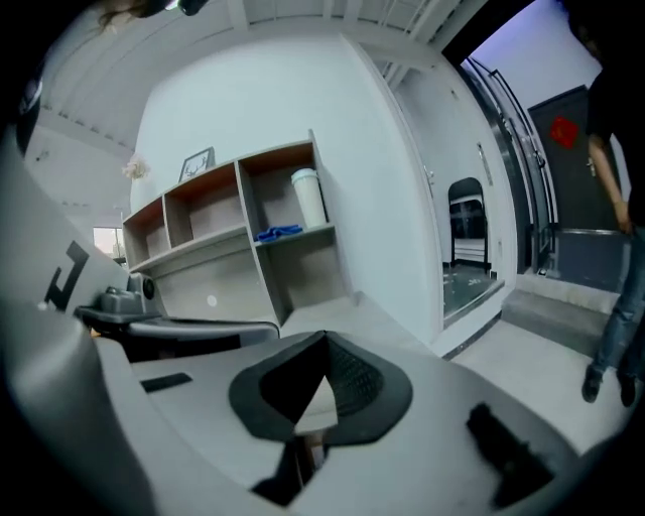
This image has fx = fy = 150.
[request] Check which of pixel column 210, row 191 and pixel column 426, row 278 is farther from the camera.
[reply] pixel column 426, row 278
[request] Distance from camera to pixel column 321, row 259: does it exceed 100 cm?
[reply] no
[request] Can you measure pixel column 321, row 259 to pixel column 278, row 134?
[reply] approx. 54.5 cm
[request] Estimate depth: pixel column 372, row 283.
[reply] approx. 61.4 cm
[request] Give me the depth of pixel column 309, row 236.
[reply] approx. 56.2 cm
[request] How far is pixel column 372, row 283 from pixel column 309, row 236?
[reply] approx. 32.1 cm
